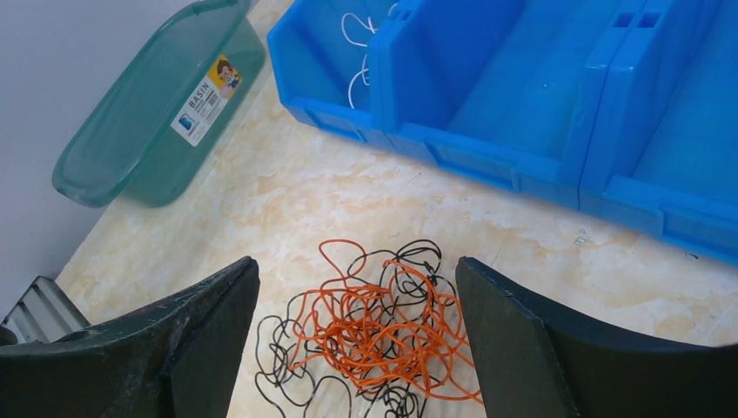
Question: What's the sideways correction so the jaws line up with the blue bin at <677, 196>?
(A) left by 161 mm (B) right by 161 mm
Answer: B

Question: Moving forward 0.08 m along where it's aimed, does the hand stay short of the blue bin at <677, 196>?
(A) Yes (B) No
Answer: B

